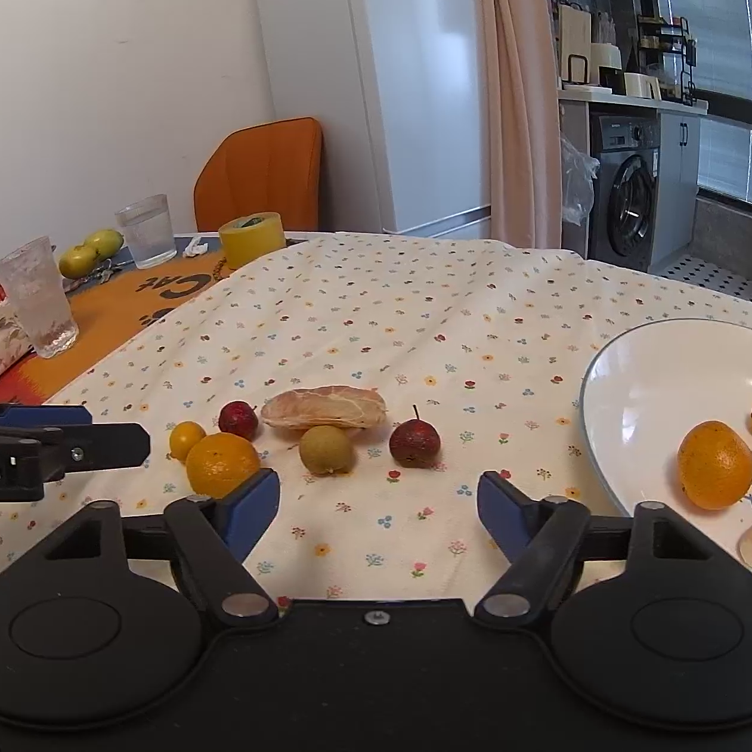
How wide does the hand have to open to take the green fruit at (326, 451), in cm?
Roughly 2.8 centimetres.

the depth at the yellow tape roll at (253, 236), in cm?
Roughly 49.7 centimetres.

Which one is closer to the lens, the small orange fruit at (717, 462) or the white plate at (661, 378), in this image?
The small orange fruit.

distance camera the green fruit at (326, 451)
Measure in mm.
Roughly 223 millimetres.

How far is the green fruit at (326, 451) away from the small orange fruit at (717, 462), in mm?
Roughly 189 millimetres.

